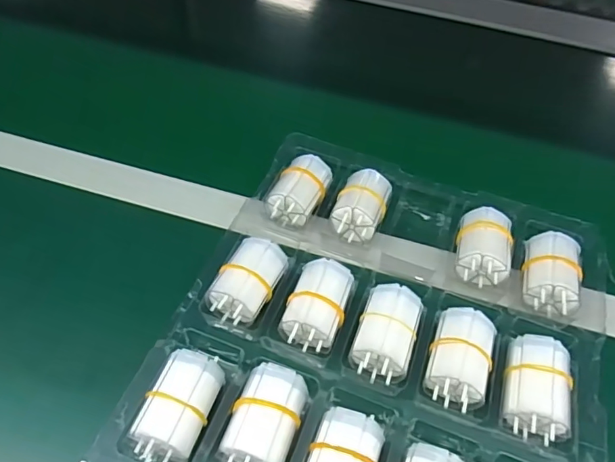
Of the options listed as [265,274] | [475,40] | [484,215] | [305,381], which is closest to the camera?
[305,381]

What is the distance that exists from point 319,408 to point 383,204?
17.0cm

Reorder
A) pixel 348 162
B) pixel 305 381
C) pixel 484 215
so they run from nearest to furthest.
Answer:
pixel 305 381 < pixel 484 215 < pixel 348 162

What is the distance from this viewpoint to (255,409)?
0.931 feet

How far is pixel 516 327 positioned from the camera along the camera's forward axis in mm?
349

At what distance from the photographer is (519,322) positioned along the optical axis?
0.350 m

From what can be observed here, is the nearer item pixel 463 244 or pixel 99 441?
pixel 99 441

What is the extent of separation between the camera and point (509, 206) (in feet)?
1.345

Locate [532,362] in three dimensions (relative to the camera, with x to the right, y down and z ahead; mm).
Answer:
(146, 85, 317)

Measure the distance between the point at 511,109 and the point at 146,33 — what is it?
1.283 metres

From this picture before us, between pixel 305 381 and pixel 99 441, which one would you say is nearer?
pixel 99 441

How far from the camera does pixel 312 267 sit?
35.6 cm

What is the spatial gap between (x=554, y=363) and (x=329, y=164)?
233 mm

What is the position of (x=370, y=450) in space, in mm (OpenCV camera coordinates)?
(36, 126, 281)

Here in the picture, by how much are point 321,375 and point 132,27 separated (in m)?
1.192

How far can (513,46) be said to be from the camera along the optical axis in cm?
170.0

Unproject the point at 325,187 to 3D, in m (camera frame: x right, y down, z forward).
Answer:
(0.015, -0.036, 0.411)

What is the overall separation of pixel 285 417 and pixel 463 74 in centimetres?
168.3

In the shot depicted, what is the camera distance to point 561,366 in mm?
317

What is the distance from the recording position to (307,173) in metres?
0.403

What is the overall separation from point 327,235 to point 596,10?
37.60 inches

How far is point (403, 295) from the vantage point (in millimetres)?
340

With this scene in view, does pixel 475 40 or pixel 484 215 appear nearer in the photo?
pixel 484 215
